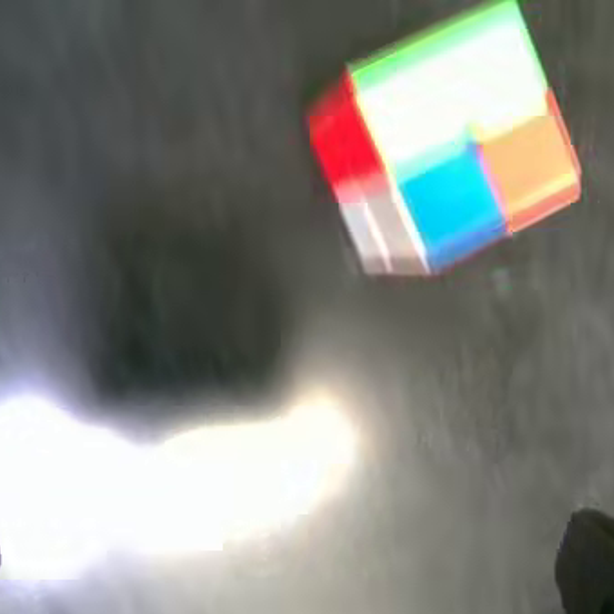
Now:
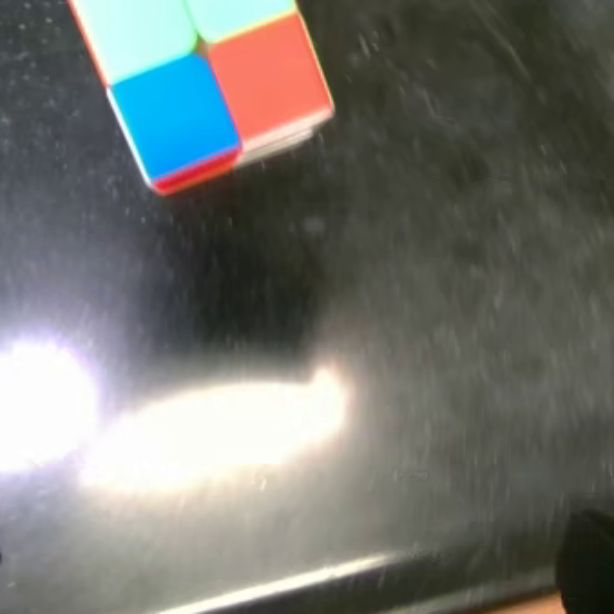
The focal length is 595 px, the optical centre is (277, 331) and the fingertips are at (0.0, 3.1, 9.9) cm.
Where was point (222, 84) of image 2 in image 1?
[490, 174]
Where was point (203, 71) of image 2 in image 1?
[474, 167]
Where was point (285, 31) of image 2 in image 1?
[541, 121]
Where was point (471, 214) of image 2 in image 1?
out of view
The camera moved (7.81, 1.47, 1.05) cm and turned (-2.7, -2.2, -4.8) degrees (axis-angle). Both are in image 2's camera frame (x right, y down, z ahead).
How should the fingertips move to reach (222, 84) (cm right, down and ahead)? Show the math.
Match in image 1: (490, 174)
Lens distortion: small
Corrected for the turn = (490, 174) rotated by (2.7, 2.2, 4.8) degrees = (533, 161)
Disparity in x = 533 - 222 = 311 px
Pixels from centre = 533 - 277 = 256 px
Depth = (focal length * move right - pixels from centre * move ahead) / disparity = (595 * 7.81 - 256 * 1.05) / 311 = (4646.95 - 268.8) / 311 = 4378.15 / 311 = 14.1 cm
Right of the camera = (x - centre x) * depth / focal length = (222 - 277) * 14.1 / 595 = -1.3 cm
Down from the camera = (y - centre y) * depth / focal length = (84 - 331) * 14.1 / 595 = -5.9 cm
From the fingertips = (right, down, depth) - fingertips = (-1.3, -5.9, 14.1) - (0.0, 3.1, 9.9) = (-1.3, -9.0, 4.2) cm
Between the fingers? no
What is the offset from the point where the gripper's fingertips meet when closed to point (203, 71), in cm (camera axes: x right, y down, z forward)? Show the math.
Match in image 1: (474, 167)
Lens distortion: small
Corrected for the turn = (474, 167) rotated by (2.7, 2.2, 4.8) degrees = (517, 153)
Disparity in x = 517 - 203 = 314 px
Pixels from centre = 517 - 277 = 240 px
Depth = (focal length * move right - pixels from centre * move ahead) / disparity = (595 * 7.81 - 240 * 1.05) / 314 = (4646.95 - 252) / 314 = 4394.95 / 314 = 14.0 cm
Right of the camera = (x - centre x) * depth / focal length = (203 - 277) * 14.0 / 595 = -1.7 cm
Down from the camera = (y - centre y) * depth / focal length = (71 - 331) * 14.0 / 595 = -6.1 cm
From the fingertips = (right, down, depth) - fingertips = (-1.7, -6.1, 14.0) - (0.0, 3.1, 9.9) = (-1.7, -9.2, 4.1) cm
Between the fingers? no
